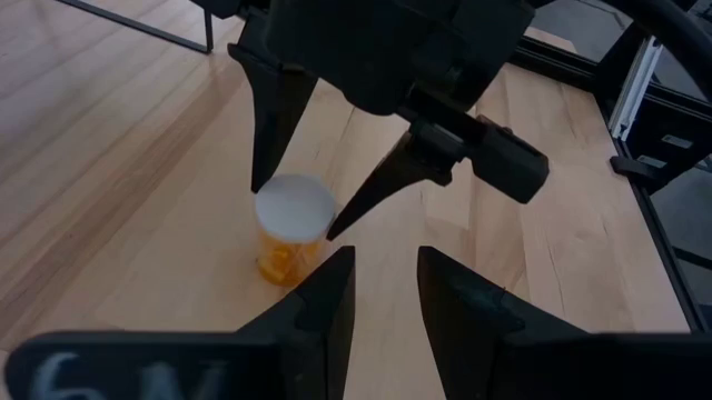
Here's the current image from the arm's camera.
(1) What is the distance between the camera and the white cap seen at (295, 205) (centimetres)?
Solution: Estimated at 20.1cm.
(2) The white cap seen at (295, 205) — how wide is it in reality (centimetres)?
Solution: Approximately 4.3cm.
